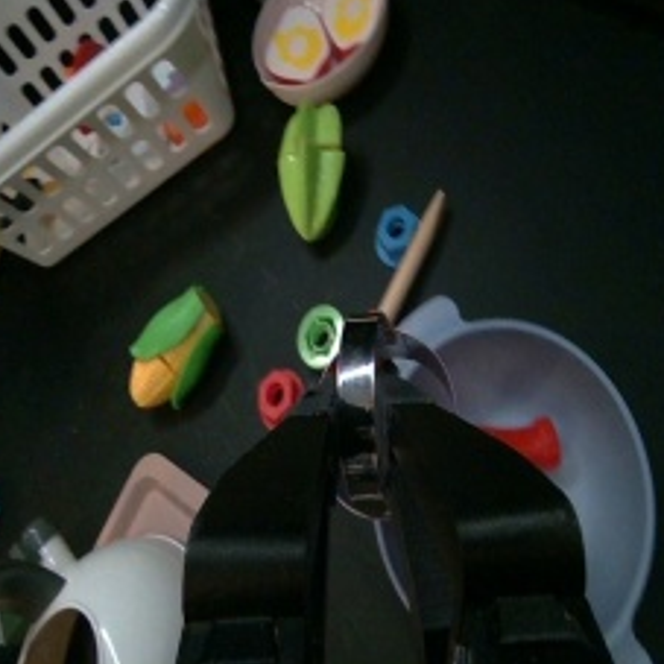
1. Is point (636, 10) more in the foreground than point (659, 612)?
no
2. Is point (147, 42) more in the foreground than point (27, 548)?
no
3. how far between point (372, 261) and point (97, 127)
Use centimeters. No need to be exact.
23 cm
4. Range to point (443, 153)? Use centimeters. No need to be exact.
34 cm
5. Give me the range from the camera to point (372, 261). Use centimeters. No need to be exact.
33 cm
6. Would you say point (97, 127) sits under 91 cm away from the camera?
yes
